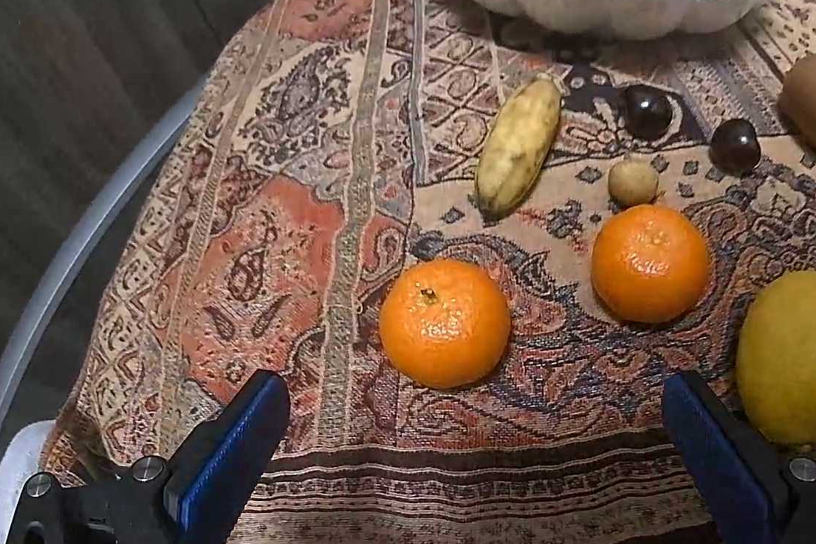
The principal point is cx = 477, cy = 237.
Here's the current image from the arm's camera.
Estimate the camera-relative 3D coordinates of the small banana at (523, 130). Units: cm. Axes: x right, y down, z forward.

(2.3, -5.3, 20.7)

